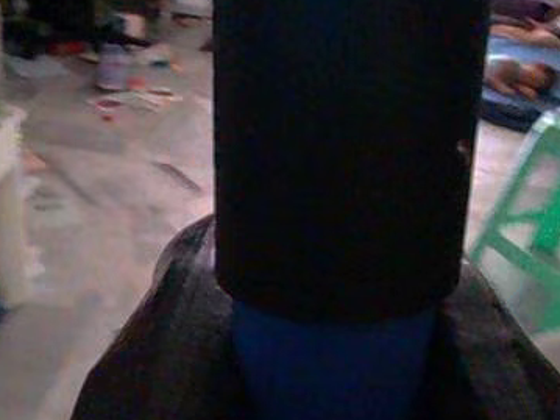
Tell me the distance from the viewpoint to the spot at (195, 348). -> The spot at (195, 348) appears at a camera distance of 6.2cm.
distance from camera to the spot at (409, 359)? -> From the lens, the spot at (409, 359) is about 6.4cm away.
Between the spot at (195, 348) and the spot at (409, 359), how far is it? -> The distance from the spot at (409, 359) to the spot at (195, 348) is 2.1cm.
